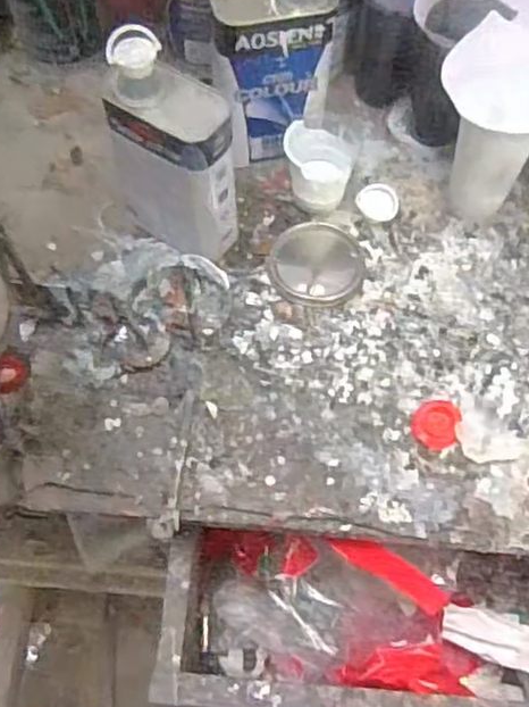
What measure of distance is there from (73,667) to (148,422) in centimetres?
89.5

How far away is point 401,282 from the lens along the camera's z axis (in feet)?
2.40

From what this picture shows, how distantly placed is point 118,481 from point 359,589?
283 millimetres

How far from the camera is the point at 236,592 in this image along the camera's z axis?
31.99 inches

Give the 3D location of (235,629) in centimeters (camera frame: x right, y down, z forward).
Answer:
(-3.2, 29.3, 79.2)

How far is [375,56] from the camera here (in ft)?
2.64

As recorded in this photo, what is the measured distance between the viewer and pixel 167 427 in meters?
0.66

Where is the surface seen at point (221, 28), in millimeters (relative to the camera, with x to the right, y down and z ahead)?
(-40, -301, 662)

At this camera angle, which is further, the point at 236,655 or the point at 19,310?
the point at 236,655

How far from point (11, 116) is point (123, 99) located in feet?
1.00

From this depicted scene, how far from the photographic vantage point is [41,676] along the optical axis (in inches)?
52.83

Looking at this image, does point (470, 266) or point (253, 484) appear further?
point (470, 266)

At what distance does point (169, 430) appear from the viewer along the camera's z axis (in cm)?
66.1

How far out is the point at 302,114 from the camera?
74.0cm

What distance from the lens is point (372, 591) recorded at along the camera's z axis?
0.76 metres

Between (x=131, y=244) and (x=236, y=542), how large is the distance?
35.2 cm

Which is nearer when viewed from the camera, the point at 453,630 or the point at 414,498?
the point at 414,498

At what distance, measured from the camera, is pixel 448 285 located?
2.388 feet

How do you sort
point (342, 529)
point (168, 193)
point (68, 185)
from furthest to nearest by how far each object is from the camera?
point (68, 185)
point (168, 193)
point (342, 529)

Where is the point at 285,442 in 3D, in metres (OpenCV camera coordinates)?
(0.018, 0.079, 0.659)

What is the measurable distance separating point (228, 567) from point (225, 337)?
0.947 ft

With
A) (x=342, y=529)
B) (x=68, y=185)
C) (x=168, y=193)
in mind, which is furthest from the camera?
(x=68, y=185)

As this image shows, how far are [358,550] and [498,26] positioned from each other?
0.48 meters
